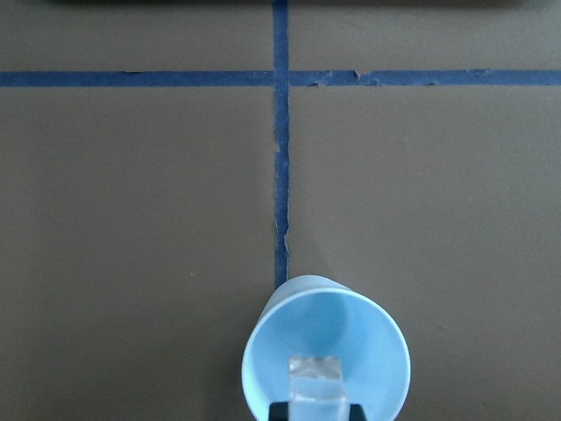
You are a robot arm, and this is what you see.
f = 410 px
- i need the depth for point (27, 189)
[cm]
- 25.9 cm.
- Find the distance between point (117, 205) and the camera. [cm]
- 26.0 cm.
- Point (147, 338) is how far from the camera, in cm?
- 26.4 cm.
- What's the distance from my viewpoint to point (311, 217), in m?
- 0.264 m.
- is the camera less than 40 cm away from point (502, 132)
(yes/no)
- Yes.
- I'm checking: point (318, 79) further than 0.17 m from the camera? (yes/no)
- Yes.
